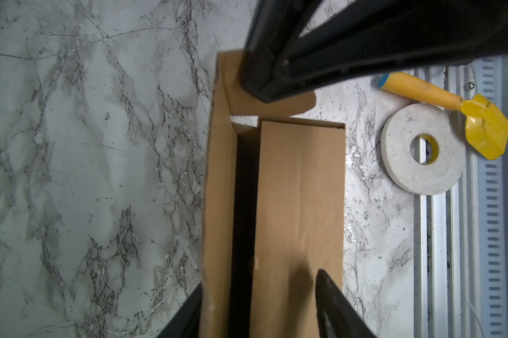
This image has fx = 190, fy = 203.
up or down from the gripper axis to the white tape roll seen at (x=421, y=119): up
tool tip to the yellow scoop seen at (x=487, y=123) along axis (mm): 188
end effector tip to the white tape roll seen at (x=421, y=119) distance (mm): 300
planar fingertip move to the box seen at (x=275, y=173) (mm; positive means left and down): -6, -45
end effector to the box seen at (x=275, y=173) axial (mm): 23
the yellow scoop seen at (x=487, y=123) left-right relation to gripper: right
